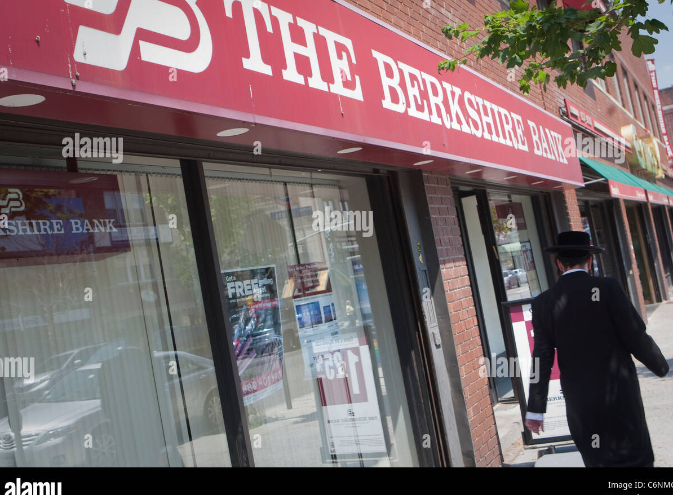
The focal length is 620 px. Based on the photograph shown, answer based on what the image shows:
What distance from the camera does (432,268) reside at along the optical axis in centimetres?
581

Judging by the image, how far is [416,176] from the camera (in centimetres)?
590

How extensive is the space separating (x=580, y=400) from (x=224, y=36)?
2952 millimetres

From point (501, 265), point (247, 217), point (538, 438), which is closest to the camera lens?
point (247, 217)

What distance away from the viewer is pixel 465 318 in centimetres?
616

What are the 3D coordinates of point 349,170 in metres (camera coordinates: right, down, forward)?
(0.11, -0.64, 5.14)

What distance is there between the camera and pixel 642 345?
11.8 feet

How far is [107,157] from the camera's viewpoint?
3327mm

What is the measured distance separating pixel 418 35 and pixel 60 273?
4566mm

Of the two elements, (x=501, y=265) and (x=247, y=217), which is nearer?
(x=247, y=217)

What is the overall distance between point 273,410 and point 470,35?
412 cm

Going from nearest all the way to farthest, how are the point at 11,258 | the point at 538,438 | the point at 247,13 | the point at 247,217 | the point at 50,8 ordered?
the point at 50,8 < the point at 11,258 < the point at 247,13 < the point at 247,217 < the point at 538,438

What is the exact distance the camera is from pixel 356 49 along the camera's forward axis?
14.5ft

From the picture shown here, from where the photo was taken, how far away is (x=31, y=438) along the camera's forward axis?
2.85 meters

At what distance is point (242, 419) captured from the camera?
146 inches

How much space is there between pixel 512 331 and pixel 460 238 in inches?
43.7

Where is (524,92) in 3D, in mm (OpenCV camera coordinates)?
(2125, -1749, 7004)

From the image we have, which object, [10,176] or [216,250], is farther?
[216,250]

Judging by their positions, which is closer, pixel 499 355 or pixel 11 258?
pixel 11 258

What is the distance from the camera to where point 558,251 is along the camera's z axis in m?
4.16

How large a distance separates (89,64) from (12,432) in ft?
5.42

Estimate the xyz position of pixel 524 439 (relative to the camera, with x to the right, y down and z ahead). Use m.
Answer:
(1.87, 1.91, 6.15)

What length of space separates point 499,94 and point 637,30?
2371mm
